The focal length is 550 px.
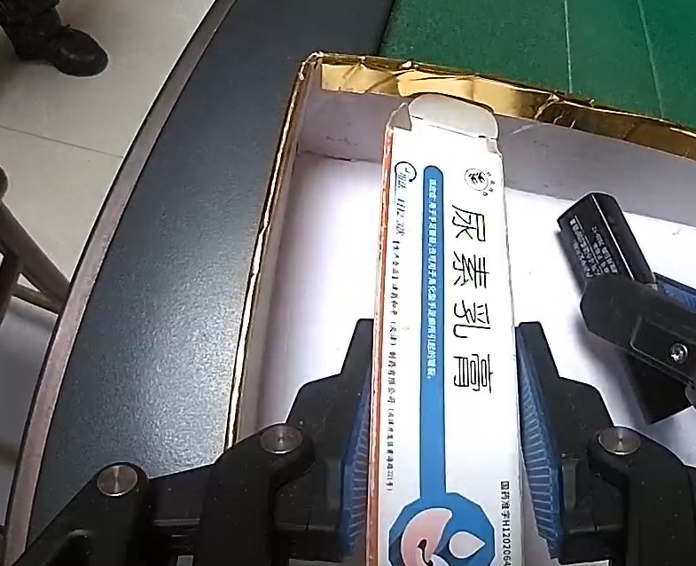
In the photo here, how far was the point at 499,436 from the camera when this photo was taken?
3.86 inches

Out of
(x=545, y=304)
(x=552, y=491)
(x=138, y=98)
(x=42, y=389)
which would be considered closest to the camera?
(x=552, y=491)

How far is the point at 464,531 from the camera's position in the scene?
0.294 feet

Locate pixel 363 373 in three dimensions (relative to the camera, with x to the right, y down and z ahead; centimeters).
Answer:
(0.3, 1.7, 10.3)

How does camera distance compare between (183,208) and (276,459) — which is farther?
(183,208)

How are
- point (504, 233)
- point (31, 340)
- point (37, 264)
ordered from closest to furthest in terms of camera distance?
point (504, 233)
point (37, 264)
point (31, 340)

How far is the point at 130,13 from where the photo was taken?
1.121 metres

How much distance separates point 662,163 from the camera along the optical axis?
158 millimetres

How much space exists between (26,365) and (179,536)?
920 mm

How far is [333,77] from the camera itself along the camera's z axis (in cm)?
13.8

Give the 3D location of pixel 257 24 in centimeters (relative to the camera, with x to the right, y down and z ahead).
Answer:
(-3.9, -9.9, 19.7)

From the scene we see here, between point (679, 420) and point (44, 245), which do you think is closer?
point (679, 420)

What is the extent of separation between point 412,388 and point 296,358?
0.053m

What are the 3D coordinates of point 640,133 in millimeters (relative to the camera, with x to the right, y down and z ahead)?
(91, -46, 150)

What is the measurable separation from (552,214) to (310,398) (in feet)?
0.383

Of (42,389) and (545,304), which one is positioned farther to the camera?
(545,304)

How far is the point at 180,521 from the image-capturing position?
0.075 meters

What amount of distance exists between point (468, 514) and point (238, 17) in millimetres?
192

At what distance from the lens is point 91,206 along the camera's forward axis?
946mm

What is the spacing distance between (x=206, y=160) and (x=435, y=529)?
130mm

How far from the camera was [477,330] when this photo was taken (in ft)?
0.351

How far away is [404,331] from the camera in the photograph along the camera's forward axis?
105 mm
